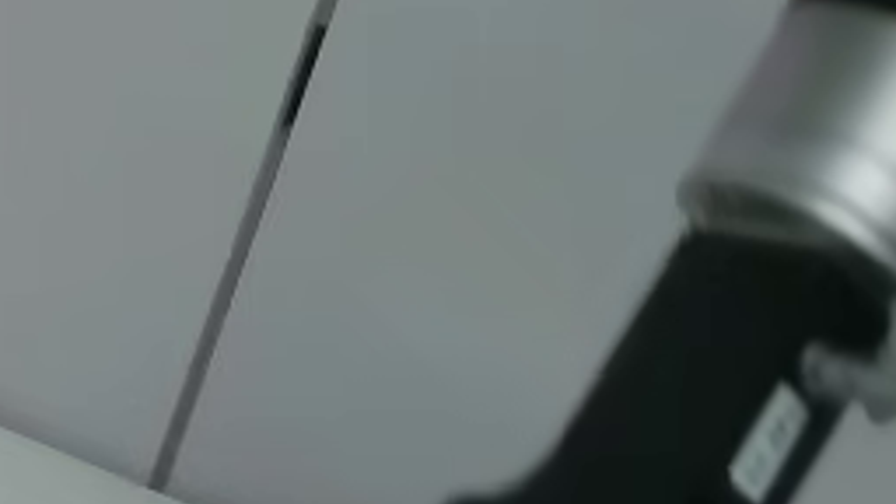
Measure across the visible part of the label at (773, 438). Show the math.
True span ≈ 2.3 cm
Edges: (743, 491), (797, 397)
Span in the image = √((797 − 743)² + (491 − 397)²) = 108 px
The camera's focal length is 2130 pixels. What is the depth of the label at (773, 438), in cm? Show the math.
Depth = focal length × true span / span in the image = 2130 × 2.3 / 108 = 45.4 cm
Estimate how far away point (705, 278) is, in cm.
44.8
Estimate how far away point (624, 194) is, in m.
0.815
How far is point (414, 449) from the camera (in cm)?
85.4
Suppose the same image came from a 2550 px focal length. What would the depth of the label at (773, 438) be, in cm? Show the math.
Depth = focal length × true span / span in the image = 2550 × 2.3 / 108 = 54.3 cm
